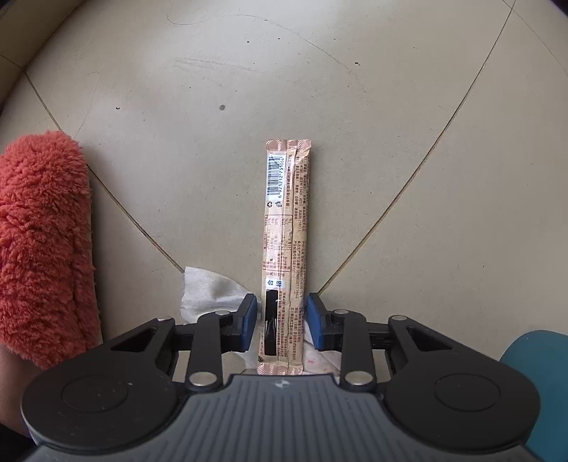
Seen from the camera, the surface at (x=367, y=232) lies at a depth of 16.5 cm.
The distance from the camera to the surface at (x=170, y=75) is 16.5 cm.
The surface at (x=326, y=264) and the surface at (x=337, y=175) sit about 5.8 cm from each other.
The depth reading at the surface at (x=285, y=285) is 14.7 cm.
